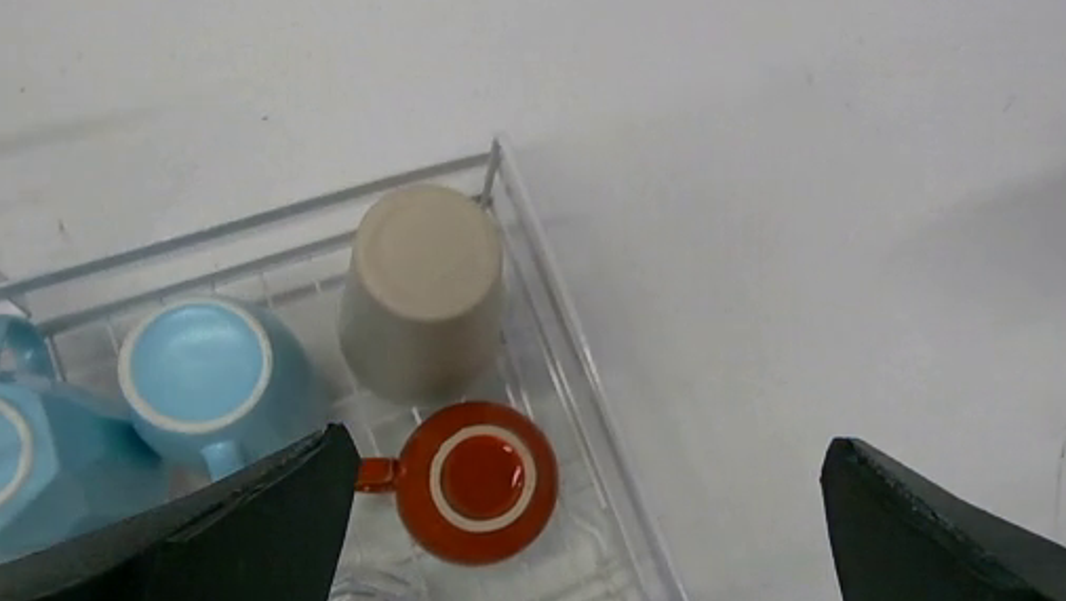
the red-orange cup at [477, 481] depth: 39.7 cm.
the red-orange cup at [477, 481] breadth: 8.0 cm.
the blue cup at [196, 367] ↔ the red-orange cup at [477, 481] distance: 13.4 cm.
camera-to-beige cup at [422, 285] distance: 33.8 cm.
